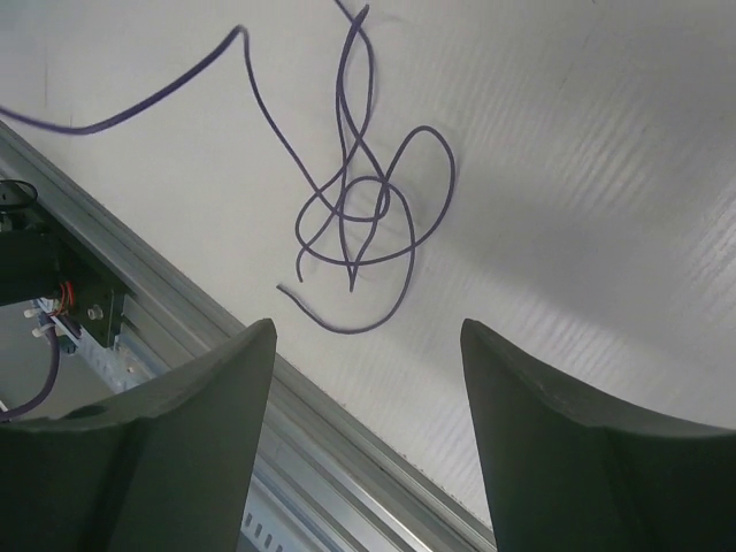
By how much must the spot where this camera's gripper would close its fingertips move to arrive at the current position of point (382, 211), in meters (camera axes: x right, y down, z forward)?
(0.008, -0.052, 0.071)

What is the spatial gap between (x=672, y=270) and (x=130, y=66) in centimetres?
33.8

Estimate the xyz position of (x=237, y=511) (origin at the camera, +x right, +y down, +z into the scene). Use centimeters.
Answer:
(-3.3, 5.7, 11.0)

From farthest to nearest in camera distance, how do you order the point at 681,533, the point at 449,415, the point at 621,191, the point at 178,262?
the point at 178,262, the point at 449,415, the point at 621,191, the point at 681,533

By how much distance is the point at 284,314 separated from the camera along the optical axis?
27.2 cm

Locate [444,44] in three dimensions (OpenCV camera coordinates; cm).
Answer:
(3.1, -10.0, 18.7)

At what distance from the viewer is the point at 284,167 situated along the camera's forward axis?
0.811 feet

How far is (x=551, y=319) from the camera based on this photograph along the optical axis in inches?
7.38

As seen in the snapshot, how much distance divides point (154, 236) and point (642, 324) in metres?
0.31

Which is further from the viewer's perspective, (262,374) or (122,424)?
(262,374)

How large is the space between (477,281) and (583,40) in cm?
10.0

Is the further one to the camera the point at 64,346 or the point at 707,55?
the point at 64,346

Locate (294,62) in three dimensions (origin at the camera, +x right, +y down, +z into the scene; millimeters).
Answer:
(-38, -113, 229)

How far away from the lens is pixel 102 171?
1.146 feet

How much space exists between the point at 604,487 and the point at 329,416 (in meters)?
0.23

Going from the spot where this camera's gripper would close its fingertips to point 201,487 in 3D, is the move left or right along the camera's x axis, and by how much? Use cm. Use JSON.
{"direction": "left", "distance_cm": 3.2}

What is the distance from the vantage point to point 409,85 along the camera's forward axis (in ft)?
0.65

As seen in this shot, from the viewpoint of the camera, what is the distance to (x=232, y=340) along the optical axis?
121 millimetres

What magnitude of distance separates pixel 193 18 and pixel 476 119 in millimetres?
187

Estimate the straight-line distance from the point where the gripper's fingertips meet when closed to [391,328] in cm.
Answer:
8.4

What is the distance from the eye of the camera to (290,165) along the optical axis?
0.24 m

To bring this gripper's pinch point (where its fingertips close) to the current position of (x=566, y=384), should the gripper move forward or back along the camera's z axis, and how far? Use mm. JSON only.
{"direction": "back", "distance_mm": 59}

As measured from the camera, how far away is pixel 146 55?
0.29 m

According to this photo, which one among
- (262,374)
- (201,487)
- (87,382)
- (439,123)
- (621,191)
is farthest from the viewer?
(87,382)

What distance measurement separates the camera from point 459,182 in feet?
0.64

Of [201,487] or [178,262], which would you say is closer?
[201,487]

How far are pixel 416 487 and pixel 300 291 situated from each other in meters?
0.13
